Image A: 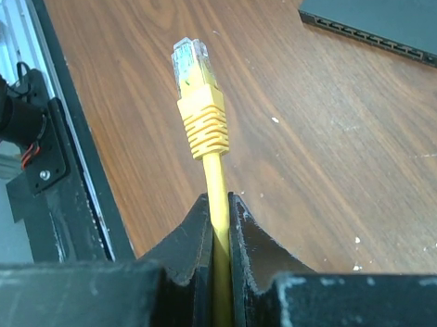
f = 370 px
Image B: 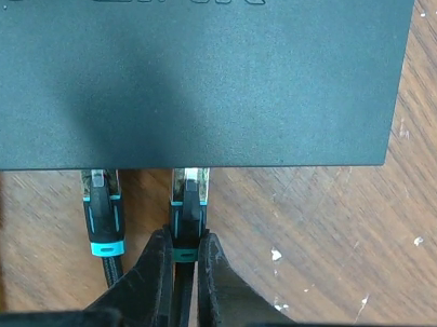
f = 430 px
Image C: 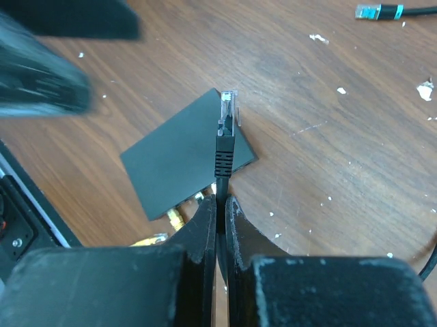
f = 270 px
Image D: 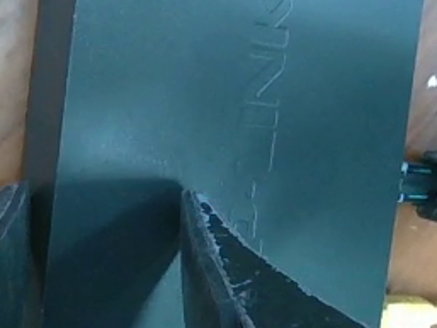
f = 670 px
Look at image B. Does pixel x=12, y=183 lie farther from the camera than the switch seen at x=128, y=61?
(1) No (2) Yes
2
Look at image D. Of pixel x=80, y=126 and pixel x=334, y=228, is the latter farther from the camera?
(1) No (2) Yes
2
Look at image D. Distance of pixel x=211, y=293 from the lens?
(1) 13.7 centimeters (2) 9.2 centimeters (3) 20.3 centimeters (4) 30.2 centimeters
2
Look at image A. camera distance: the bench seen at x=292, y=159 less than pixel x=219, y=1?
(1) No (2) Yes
2
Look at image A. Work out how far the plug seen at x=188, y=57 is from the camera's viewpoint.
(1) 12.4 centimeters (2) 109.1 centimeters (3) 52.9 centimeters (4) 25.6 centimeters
1
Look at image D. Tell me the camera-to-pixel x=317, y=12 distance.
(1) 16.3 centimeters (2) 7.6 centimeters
1
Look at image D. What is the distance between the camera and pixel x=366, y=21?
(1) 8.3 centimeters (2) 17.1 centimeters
2
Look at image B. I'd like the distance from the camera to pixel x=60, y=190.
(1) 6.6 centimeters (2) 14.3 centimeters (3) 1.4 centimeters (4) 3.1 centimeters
2
